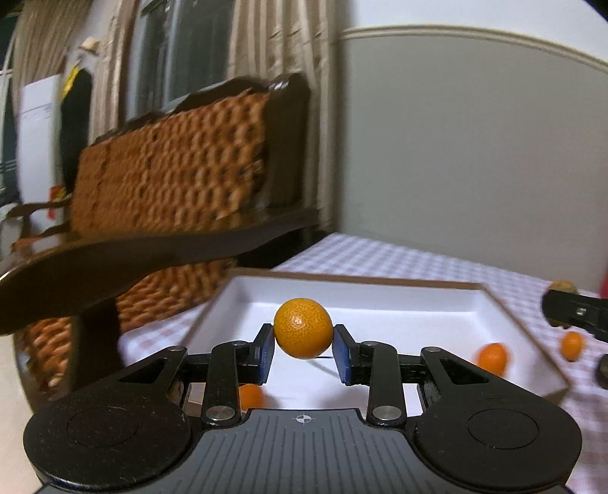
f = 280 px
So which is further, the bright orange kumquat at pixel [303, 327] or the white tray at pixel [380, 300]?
the white tray
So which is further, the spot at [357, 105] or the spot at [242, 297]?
the spot at [357, 105]
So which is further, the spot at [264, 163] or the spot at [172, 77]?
the spot at [172, 77]
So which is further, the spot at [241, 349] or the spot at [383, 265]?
the spot at [383, 265]
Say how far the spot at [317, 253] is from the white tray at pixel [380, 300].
234 millimetres
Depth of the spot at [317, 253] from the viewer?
555 millimetres
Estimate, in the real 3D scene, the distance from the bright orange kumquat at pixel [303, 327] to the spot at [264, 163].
519 millimetres
